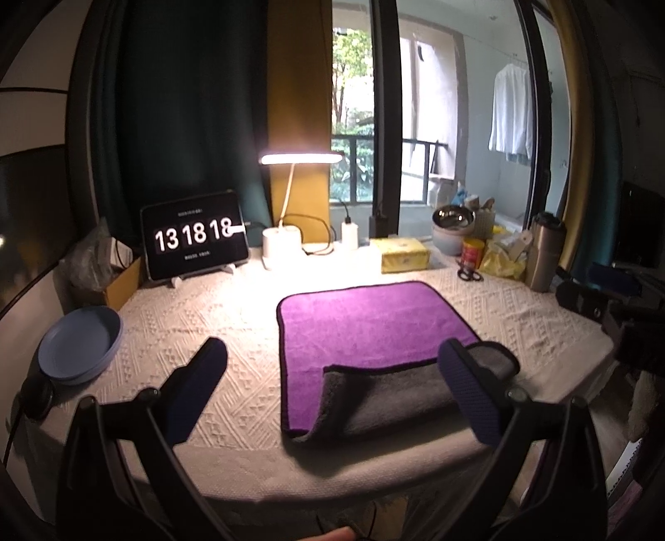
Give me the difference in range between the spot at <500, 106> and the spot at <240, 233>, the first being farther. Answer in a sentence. Subtracting the depth of the spot at <240, 233> from that of the spot at <500, 106> gives 81.7 centimeters.
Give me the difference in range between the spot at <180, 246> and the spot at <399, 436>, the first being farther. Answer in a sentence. Subtracting the depth of the spot at <399, 436> from that of the spot at <180, 246> gives 29.3 centimeters.
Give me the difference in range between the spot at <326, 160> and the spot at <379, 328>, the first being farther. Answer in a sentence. Subtracting the depth of the spot at <379, 328> from that of the spot at <326, 160> gives 8.2 centimeters.
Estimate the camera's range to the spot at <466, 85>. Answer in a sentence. The spot at <466, 85> appears at a camera distance of 177.4 centimeters.
